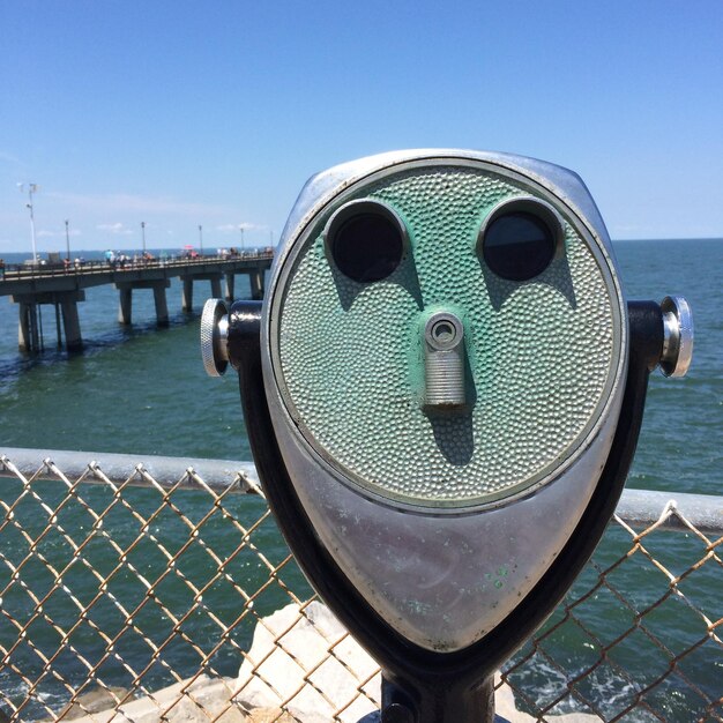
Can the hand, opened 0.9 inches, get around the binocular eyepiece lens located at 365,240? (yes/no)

No.

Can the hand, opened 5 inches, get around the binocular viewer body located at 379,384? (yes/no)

No.

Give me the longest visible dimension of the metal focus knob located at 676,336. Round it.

2 inches.

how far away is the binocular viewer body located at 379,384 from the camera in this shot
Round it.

29 inches.

